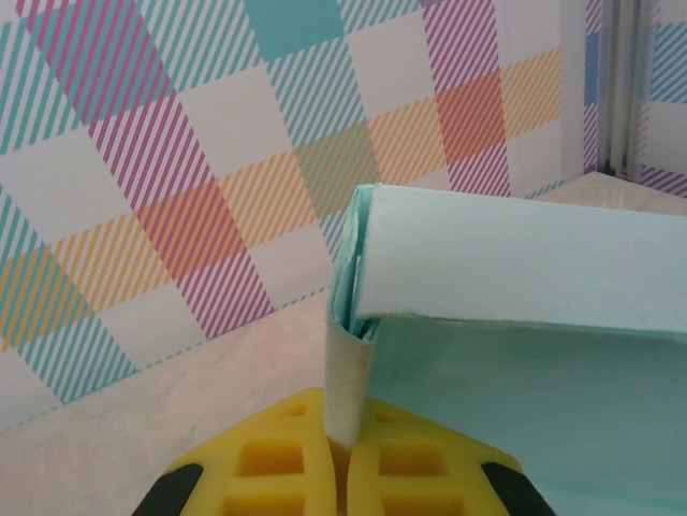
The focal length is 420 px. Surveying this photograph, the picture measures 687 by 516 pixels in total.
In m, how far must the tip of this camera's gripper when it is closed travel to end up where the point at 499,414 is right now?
0.053

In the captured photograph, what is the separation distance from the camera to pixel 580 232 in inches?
2.97

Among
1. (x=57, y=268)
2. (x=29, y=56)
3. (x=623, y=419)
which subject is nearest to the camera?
(x=623, y=419)

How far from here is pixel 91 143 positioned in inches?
15.24

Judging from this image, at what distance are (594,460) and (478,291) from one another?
0.341ft

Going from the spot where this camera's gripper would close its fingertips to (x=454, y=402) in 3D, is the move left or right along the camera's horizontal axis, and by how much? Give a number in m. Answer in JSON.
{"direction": "right", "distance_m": 0.032}

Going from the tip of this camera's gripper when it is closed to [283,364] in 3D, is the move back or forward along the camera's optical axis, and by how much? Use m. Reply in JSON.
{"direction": "forward", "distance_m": 0.327}

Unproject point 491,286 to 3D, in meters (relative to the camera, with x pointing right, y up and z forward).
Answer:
(0.023, -0.004, 0.064)

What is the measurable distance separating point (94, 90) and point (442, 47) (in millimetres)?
353

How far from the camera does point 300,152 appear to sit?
17.88 inches

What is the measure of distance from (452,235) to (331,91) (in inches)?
15.96

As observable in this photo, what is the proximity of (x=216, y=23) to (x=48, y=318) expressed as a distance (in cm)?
34.1

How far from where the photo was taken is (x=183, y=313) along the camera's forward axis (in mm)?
484

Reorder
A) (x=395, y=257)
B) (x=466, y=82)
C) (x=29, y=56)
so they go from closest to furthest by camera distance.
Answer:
(x=395, y=257)
(x=29, y=56)
(x=466, y=82)

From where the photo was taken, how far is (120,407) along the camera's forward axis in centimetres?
43.2

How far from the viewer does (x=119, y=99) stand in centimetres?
38.0

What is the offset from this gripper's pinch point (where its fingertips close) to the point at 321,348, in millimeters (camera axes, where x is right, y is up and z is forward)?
(-17, -55, 332)

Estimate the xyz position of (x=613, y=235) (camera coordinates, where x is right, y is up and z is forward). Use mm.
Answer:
(50, 4, 75)

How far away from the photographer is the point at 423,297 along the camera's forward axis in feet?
0.202

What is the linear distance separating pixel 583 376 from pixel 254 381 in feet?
1.135

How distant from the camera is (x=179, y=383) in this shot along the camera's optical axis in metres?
0.439

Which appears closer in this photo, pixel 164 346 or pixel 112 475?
pixel 112 475

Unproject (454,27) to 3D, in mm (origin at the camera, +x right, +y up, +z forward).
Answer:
(127, 252, 455)

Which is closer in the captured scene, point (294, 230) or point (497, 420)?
point (497, 420)

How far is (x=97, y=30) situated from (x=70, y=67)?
0.039m

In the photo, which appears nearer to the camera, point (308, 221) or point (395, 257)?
point (395, 257)

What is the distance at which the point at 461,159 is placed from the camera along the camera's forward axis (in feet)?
1.719
